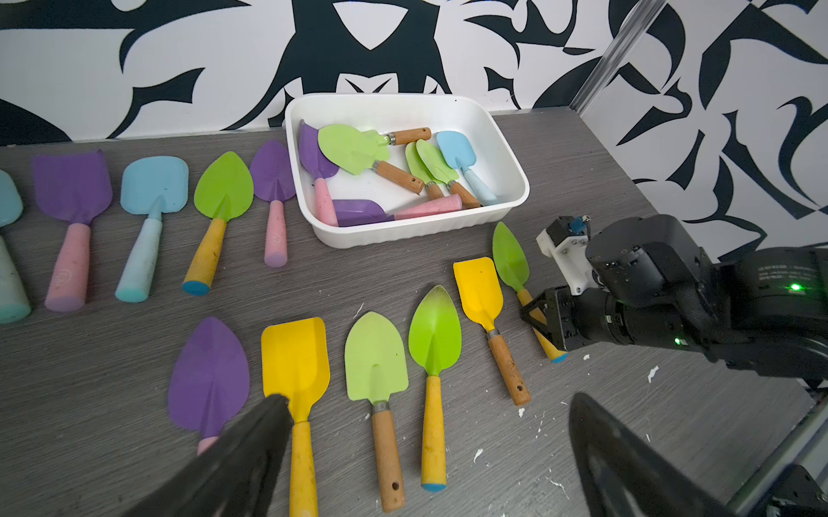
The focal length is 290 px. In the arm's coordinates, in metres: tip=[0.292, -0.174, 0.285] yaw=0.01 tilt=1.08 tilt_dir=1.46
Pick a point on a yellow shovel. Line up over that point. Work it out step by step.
Yellow shovel: pixel (294, 347)
Going straight down, the gripper lands at: (366, 443)
Gap right in the picture ≈ -0.090 m
Gap up in the picture ≈ 0.084 m
Picture right, in the arm's axes = (cos(yaw), sin(yaw)) = (cos(0.01), sin(0.01)) = (1.000, 0.010)
Picture up, in the arm's axes = (-sin(yaw), cos(yaw)) = (-0.010, 1.000)
Move = gap right × picture right + gap up × picture up = -0.090 × (1.000, 0.010) + 0.084 × (-0.010, 1.000) = (-0.091, 0.083) m
New position = tip + move = (0.292, -0.174) + (-0.091, 0.083) = (0.201, -0.091) m
Length of the move = √((-0.091)² + 0.083²) = 0.123 m
Lined up already (within 0.02 m)? 0.123 ≥ 0.02, so no
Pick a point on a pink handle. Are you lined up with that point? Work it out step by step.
Pink handle: pixel (277, 234)
Going straight down, the gripper lands at: (366, 443)
Gap right in the picture ≈ -0.140 m
Gap up in the picture ≈ 0.212 m
Picture right, in the arm's axes = (cos(yaw), sin(yaw)) = (cos(0.01), sin(0.01)) = (1.000, 0.010)
Picture up, in the arm's axes = (-sin(yaw), cos(yaw)) = (-0.010, 1.000)
Move = gap right × picture right + gap up × picture up = -0.140 × (1.000, 0.010) + 0.212 × (-0.010, 1.000) = (-0.142, 0.211) m
New position = tip + move = (0.292, -0.174) + (-0.142, 0.211) = (0.150, 0.037) m
Length of the move = √((-0.142)² + 0.211²) = 0.254 m
Lined up (within 0.02 m)? 0.254 ≥ 0.02, so no
